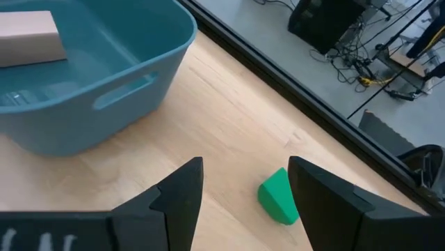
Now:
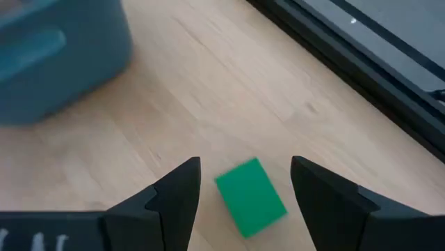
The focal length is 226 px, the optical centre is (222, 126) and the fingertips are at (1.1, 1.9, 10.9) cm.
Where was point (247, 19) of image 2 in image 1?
[241, 73]
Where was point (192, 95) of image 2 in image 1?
[217, 126]
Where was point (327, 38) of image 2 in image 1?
[300, 91]
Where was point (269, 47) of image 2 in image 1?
[261, 94]
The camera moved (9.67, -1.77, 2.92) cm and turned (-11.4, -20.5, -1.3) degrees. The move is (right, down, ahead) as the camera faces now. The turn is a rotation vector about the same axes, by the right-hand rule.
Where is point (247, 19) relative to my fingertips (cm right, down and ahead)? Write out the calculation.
Match in image 1: (241, 73)
Lens distortion: small
With the camera's turn undone = (241, 73) rotated by (11.4, 20.5, 1.3) degrees = (336, 15)
Disparity in x = 336 - 247 = 89 px
Pixels from centre = 336 - 222 = 114 px
Depth = (focal length · move right - pixels from centre · move ahead) / disparity = (226 · 9.67 - 114 · 2.92) / 89 = (2185.42 - 332.88) / 89 = 1852.54 / 89 = 20.8 cm
Right of the camera = (x - centre x) · depth / focal length = (247 - 222) · 20.8 / 226 = 2.3 cm
Down from the camera = (y - centre y) · depth / focal length = (19 - 126) · 20.8 / 226 = -9.8 cm
Offset = (right, down, depth) - fingertips = (2.3, -9.8, 20.8) - (1.1, 1.9, 10.9) = (1.2, -11.7, 9.9) cm
Would the fingertips close on that exact spot? no
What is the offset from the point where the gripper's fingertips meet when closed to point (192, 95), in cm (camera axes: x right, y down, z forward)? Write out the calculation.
Match in image 1: (217, 126)
Lens distortion: small
With the camera's turn undone = (217, 126) rotated by (11.4, 20.5, 1.3) degrees = (302, 79)
Disparity in x = 302 - 192 = 110 px
Pixels from centre = 302 - 222 = 80 px
Depth = (focal length · move right - pixels from centre · move ahead) / disparity = (226 · 9.67 - 80 · 2.92) / 110 = (2185.42 - 233.6) / 110 = 1951.82 / 110 = 17.7 cm
Right of the camera = (x - centre x) · depth / focal length = (192 - 222) · 17.7 / 226 = -2.3 cm
Down from the camera = (y - centre y) · depth / focal length = (95 - 126) · 17.7 / 226 = -2.4 cm
Offset = (right, down, depth) - fingertips = (-2.3, -2.4, 17.7) - (1.1, 1.9, 10.9) = (-3.4, -4.3, 6.8) cm
Would the fingertips close on that exact spot? no
